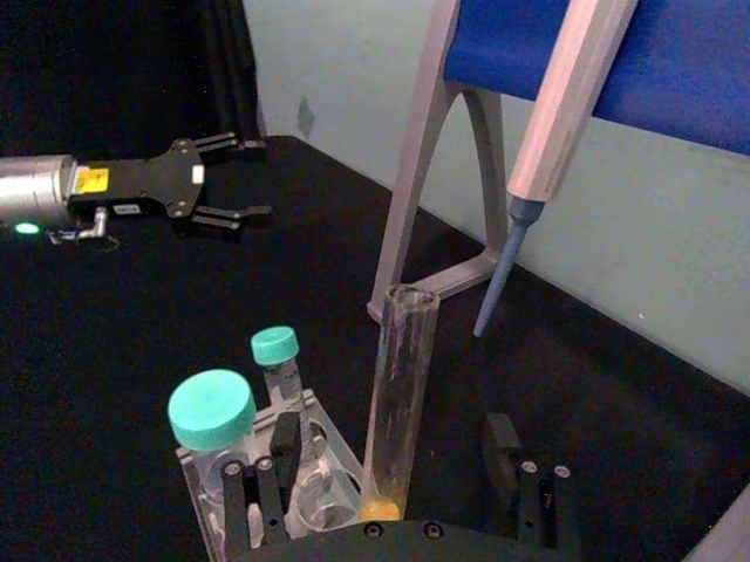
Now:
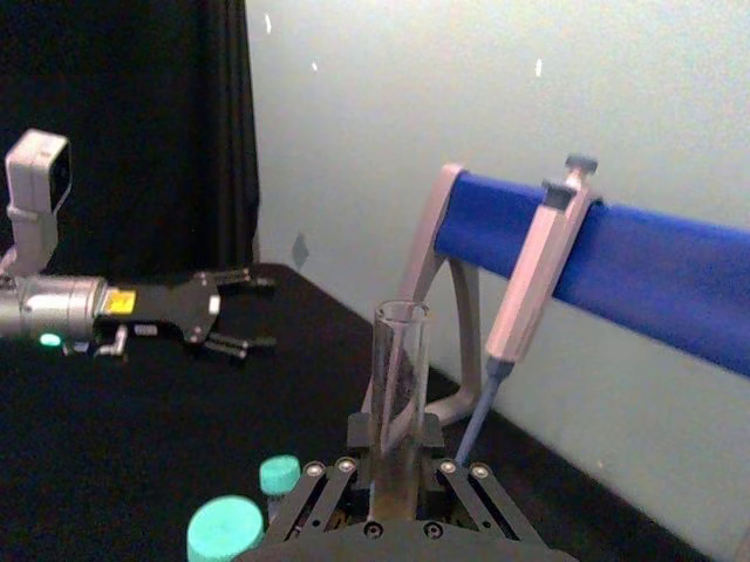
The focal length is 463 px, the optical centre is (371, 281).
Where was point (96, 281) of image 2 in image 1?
[60, 159]
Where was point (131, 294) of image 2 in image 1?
[104, 171]
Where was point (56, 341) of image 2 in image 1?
[34, 229]
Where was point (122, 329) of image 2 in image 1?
[100, 210]
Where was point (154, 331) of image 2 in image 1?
[136, 210]
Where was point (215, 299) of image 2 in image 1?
[198, 168]
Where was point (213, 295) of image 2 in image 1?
[196, 164]
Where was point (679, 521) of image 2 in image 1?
[725, 367]
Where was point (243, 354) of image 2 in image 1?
[235, 226]
